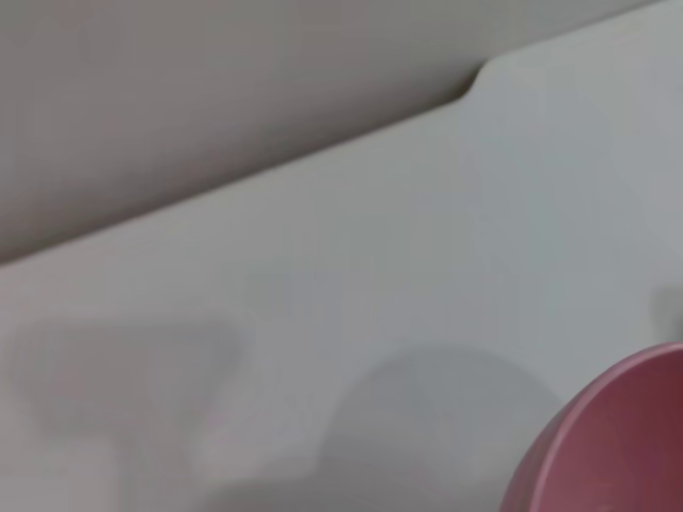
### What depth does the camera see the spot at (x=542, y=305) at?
359 millimetres

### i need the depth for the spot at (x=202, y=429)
288 millimetres

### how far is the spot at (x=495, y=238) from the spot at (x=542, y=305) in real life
47 millimetres

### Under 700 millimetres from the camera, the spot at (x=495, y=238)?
yes

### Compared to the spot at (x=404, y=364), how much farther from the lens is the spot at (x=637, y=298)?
51 millimetres

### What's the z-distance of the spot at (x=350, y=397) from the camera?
310 millimetres

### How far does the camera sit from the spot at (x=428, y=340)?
334 millimetres

